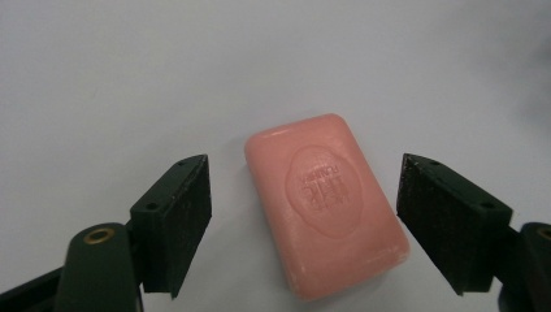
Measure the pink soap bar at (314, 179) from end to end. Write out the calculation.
Actual size ≈ 7.5 cm
Opposite edges: (292, 123), (356, 283)
Size in the image = √((356 - 292)² + (283 - 123)²) = 172 px
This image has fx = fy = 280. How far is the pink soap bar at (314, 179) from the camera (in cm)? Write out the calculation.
Depth = focal length · actual size / size in the image = 280 · 7.5 / 172 = 12.2 cm
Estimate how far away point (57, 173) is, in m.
0.152
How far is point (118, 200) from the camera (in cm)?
14.7
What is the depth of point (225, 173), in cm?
15.5
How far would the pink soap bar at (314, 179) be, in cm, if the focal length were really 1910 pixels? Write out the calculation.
Depth = focal length · actual size / size in the image = 1910 · 7.5 / 172 = 83.3 cm
